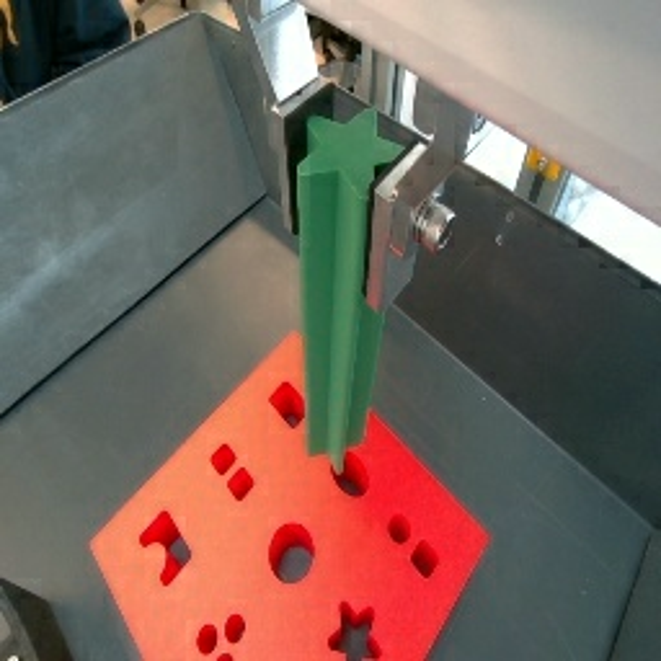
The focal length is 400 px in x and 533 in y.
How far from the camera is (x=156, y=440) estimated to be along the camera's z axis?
0.417 meters

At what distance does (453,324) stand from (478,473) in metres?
0.122

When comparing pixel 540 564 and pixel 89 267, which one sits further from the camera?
pixel 89 267

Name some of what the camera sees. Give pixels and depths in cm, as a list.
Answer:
- block (182, 507): 33.4 cm
- rod (336, 300): 15.5 cm

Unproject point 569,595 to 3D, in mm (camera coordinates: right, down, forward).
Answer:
(213, 172, 345)

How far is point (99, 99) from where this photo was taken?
461 millimetres

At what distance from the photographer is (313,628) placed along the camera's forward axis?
0.959 ft

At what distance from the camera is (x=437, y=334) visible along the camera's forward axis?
467 millimetres

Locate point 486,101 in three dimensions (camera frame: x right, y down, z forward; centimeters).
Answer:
(3.0, -3.1, 7.3)

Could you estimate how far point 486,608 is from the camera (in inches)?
13.42

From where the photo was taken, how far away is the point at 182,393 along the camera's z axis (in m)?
0.442

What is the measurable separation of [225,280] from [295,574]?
288 mm

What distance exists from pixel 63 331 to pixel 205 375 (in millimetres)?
170

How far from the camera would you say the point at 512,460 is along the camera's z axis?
40.2cm

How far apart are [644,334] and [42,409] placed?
1.874 ft

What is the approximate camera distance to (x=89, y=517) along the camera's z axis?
1.246 feet

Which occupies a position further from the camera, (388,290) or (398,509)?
(398,509)

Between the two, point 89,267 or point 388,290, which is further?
point 89,267
